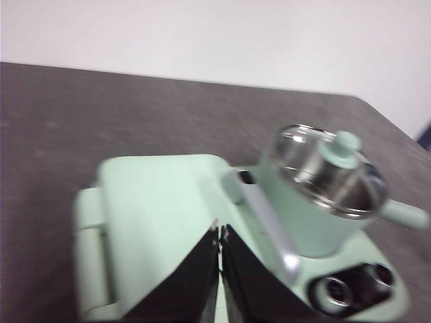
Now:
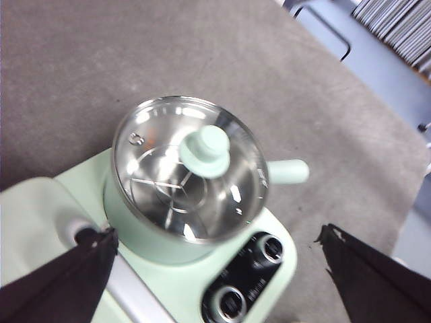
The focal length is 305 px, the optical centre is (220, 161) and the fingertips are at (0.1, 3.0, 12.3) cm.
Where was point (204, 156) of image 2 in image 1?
[339, 150]
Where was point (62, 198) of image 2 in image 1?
[225, 167]
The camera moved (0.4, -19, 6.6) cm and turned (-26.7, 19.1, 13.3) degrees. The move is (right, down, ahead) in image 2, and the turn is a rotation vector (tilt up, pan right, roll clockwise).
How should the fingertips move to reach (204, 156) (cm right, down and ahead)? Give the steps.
Same point in image 1: (339, 150)
Lens distortion: small
Without the rotation = (339, 150) rotated by (26.7, -19.1, -13.3) degrees = (216, -19)
Disparity in y = -19 - 156 = -175 px
Pixels from centre = -19 - 161 = -180 px
Depth = (focal length * move down - pixels from centre * move ahead) / disparity = (305 * (-19) - (-180) * 6.6) / (-175) = (-5795 - (-1188)) / (-175) = -4607 / (-175) = 26.3 cm
Right of the camera = (x - centre x) * depth / focal length = (204 - 220) * 26.3 / 305 = -1.4 cm
Down from the camera = (y - centre y) * depth / focal length = (156 - 161) * 26.3 / 305 = -0.4 cm
From the fingertips = (right, down, depth) - fingertips = (-1.4, -0.4, 26.3) - (0.1, 3.0, 12.3) = (-1.5, -3.4, 14.0) cm
Between the fingers? no
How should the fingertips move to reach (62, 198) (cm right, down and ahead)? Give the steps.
Same point in image 1: (225, 167)
Lens distortion: small
Without the rotation = (225, 167) rotated by (26.7, -19.1, -13.3) degrees = (96, 23)
Disparity in y = 23 - 198 = -175 px
Pixels from centre = 23 - 161 = -138 px
Depth = (focal length * move down - pixels from centre * move ahead) / disparity = (305 * (-19) - (-138) * 6.6) / (-175) = (-5795 - (-910.8)) / (-175) = -4884.2 / (-175) = 27.9 cm
Right of the camera ≈ -14.3 cm
Down from the camera ≈ 3.4 cm
From the fingertips = (right, down, depth) - fingertips = (-14.3, 3.4, 27.9) - (0.1, 3.0, 12.3) = (-14.4, 0.4, 15.6) cm
Between the fingers? no
